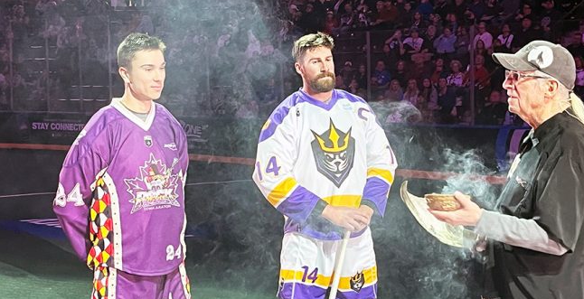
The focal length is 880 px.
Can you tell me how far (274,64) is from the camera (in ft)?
45.1

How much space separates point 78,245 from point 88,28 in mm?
13283

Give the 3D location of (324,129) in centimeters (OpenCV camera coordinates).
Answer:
(18, -11, 485)

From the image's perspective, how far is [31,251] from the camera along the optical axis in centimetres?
900

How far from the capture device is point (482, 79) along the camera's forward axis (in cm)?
1216

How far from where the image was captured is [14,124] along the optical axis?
1935cm

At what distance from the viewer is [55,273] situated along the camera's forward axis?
805 cm

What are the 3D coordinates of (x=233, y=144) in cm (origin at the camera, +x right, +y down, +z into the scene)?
(-101, -9, 1531)

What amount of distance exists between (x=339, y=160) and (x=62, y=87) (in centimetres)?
1401

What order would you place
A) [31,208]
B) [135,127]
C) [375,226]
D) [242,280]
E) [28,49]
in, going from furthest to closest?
[28,49] → [31,208] → [375,226] → [242,280] → [135,127]

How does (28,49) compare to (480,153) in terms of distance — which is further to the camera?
(28,49)

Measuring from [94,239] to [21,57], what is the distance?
14851mm

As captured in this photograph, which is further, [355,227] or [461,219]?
[355,227]

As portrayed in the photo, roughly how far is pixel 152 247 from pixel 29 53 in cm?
1474

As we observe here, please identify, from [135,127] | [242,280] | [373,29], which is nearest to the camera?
[135,127]

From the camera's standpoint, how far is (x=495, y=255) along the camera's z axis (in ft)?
11.4

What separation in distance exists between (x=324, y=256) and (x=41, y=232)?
6033 millimetres

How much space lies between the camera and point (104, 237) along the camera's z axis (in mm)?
4314

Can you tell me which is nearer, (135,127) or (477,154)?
(135,127)

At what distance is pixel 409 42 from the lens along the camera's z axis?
13121 mm

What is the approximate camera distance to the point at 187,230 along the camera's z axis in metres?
9.83

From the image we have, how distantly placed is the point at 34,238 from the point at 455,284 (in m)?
4.71

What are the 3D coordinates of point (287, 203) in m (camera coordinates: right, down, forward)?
(-0.02, 0.29, 4.76)
